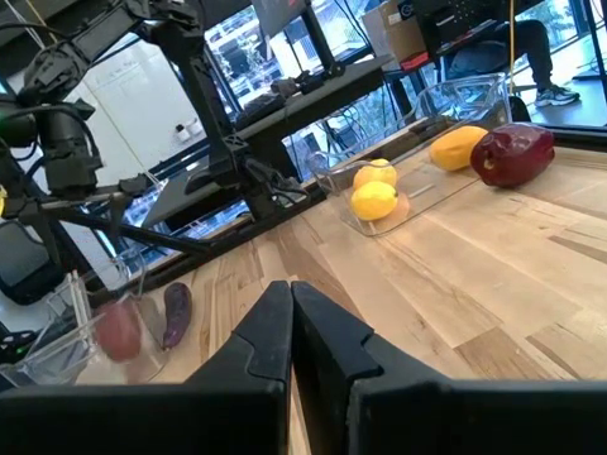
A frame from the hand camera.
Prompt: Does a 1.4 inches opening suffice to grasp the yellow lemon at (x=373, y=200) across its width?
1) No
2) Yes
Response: 1) No

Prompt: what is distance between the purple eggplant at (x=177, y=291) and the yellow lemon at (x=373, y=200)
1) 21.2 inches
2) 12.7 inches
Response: 2) 12.7 inches

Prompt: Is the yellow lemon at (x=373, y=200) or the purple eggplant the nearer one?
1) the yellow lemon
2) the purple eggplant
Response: 1) the yellow lemon

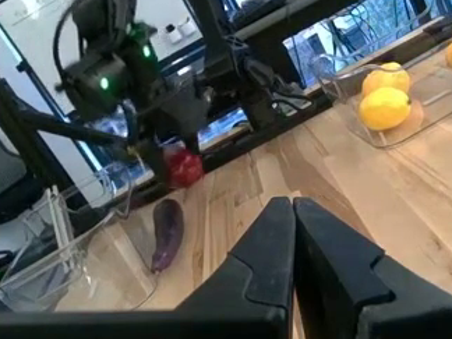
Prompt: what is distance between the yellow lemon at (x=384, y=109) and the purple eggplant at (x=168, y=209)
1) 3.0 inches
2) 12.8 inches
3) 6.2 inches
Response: 2) 12.8 inches

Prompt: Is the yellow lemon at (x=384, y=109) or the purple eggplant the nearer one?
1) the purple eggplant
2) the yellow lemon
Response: 2) the yellow lemon

